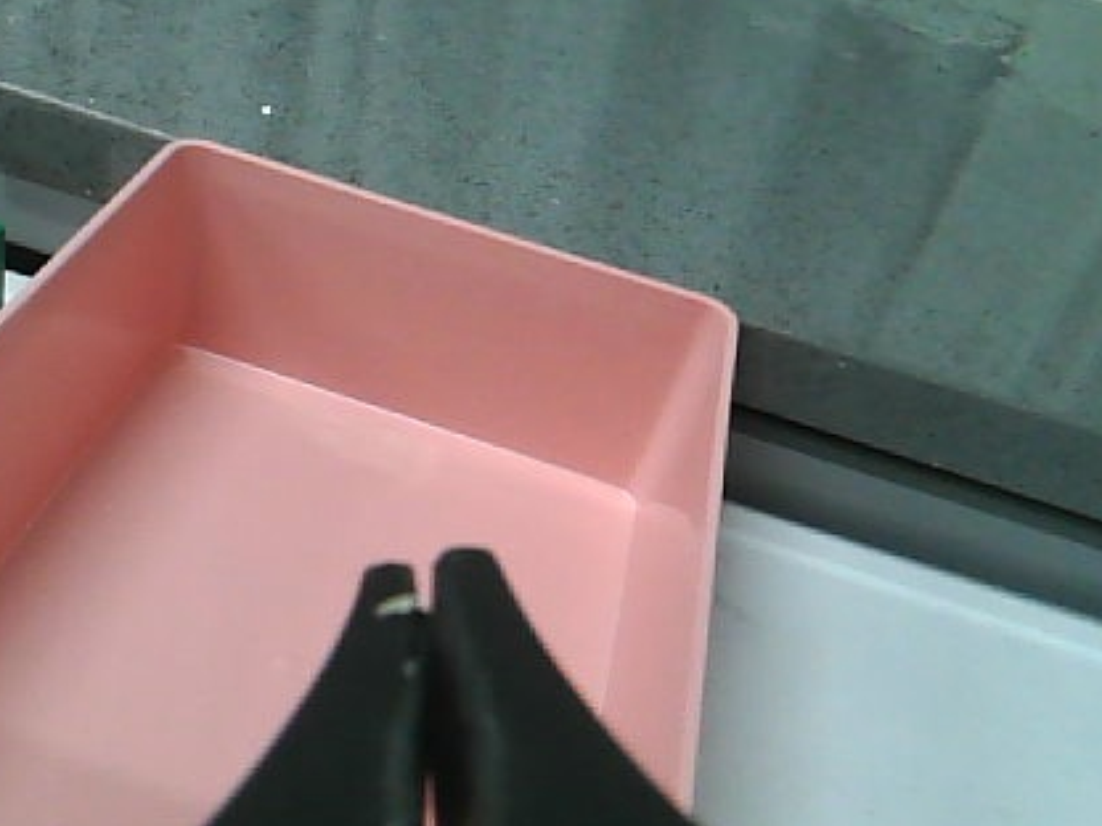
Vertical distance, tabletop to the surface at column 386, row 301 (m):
0.061
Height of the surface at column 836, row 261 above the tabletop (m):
0.092
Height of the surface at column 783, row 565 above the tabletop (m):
0.000
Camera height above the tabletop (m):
0.360
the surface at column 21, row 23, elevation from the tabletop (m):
0.098
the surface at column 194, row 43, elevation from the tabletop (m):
0.096
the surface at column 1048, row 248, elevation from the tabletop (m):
0.090
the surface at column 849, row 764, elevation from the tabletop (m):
0.000
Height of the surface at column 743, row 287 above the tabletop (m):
0.092
